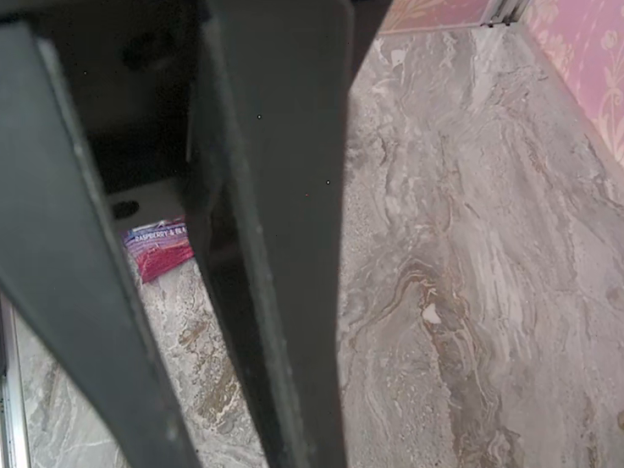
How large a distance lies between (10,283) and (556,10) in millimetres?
929

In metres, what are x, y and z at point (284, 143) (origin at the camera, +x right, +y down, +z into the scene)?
(-0.004, -0.011, 0.079)

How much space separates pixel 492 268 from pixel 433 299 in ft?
0.276

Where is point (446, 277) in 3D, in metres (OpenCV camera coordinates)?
(0.138, 0.046, 0.611)

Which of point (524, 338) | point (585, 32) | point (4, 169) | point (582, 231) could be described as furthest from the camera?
point (585, 32)

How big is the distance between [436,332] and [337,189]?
1.682 feet

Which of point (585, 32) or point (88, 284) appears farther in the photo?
point (585, 32)

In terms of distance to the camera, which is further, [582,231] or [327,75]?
[582,231]

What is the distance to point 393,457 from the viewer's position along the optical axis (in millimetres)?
489

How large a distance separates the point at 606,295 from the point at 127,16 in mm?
666

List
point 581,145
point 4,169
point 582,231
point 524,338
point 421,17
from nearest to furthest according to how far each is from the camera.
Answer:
point 4,169 < point 524,338 < point 582,231 < point 581,145 < point 421,17

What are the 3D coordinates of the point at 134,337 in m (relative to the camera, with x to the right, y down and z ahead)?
(-0.023, 0.012, 0.070)

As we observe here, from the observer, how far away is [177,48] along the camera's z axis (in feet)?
0.284

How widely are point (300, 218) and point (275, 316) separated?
0.043 feet

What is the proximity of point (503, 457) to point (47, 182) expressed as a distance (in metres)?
0.526

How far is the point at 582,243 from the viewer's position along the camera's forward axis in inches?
26.70

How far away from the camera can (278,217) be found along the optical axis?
3.08 inches

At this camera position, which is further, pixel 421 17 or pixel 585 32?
pixel 421 17

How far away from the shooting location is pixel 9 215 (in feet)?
0.216

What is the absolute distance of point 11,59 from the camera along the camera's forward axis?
67 mm

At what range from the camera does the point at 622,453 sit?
53.9cm

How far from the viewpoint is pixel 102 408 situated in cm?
6.8

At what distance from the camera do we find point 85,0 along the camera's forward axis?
0.238ft
